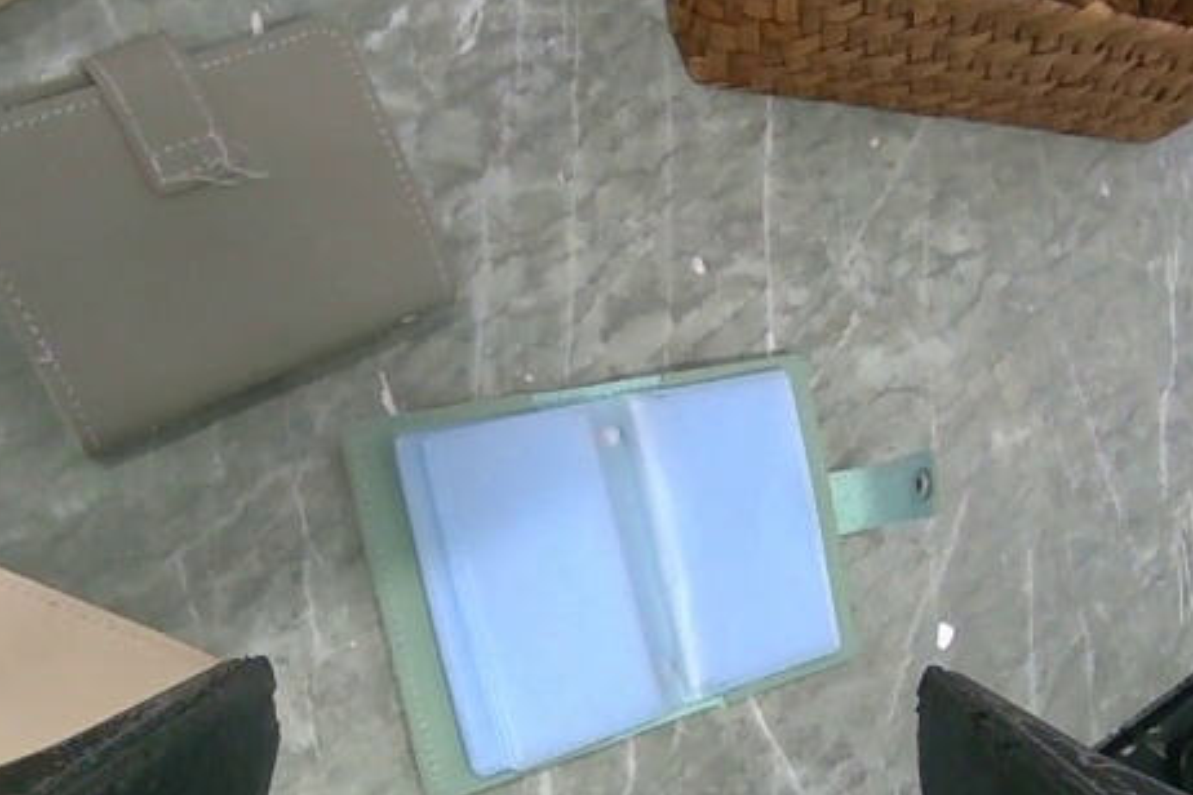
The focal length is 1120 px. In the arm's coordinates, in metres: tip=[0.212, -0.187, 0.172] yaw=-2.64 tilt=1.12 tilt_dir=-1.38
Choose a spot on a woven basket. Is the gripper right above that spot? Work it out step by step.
Woven basket: pixel (1078, 32)
Going straight down, the gripper lands at: (279, 697)
Error right in the picture ≈ 0.221 m
Error up in the picture ≈ 0.218 m
Picture right, in the arm's axes = (cos(yaw), sin(yaw)) = (cos(-2.64), sin(-2.64)) = (-0.877, -0.481)
Picture up, in the arm's axes = (-sin(yaw), cos(yaw)) = (0.481, -0.877)
Move = error right * picture right + error up * picture up = 0.221 * (-0.877, -0.481) + 0.218 * (0.481, -0.877) = (-0.089, -0.297) m
New position = tip + move = (0.212, -0.187) + (-0.089, -0.297) = (0.123, -0.484) m
Length of the move = sqrt((-0.089)^2 + (-0.297)^2) = 0.310 m
Lined up (within 0.02 m)? 0.310 >= 0.02, so no
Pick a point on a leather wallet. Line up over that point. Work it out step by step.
Leather wallet: pixel (187, 207)
Going straight down, the gripper lands at: (279, 697)
Error right in the picture ≈ -0.036 m
Error up in the picture ≈ 0.112 m
Picture right, in the arm's axes = (cos(yaw), sin(yaw)) = (cos(-2.64), sin(-2.64)) = (-0.877, -0.481)
Picture up, in the arm's axes = (-sin(yaw), cos(yaw)) = (0.481, -0.877)
Move = error right * picture right + error up * picture up = -0.036 * (-0.877, -0.481) + 0.112 * (0.481, -0.877) = (0.085, -0.081) m
New position = tip + move = (0.212, -0.187) + (0.085, -0.081) = (0.297, -0.268) m
Length of the move = sqrt(0.085^2 + (-0.081)^2) = 0.117 m
Lined up before the move (within 0.02 m)? 0.117 >= 0.02, so no
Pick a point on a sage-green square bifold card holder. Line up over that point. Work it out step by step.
Sage-green square bifold card holder: pixel (605, 522)
Going straight down, the gripper lands at: (279, 697)
Error right in the picture ≈ 0.087 m
Error up in the picture ≈ 0.052 m
Picture right, in the arm's axes = (cos(yaw), sin(yaw)) = (cos(-2.64), sin(-2.64)) = (-0.877, -0.481)
Picture up, in the arm's axes = (-sin(yaw), cos(yaw)) = (0.481, -0.877)
Move = error right * picture right + error up * picture up = 0.087 * (-0.877, -0.481) + 0.052 * (0.481, -0.877) = (-0.051, -0.087) m
New position = tip + move = (0.212, -0.187) + (-0.051, -0.087) = (0.161, -0.274) m
Length of the move = sqrt((-0.051)^2 + (-0.087)^2) = 0.101 m
Lined up before the move (within 0.02 m)? 0.101 >= 0.02, so no
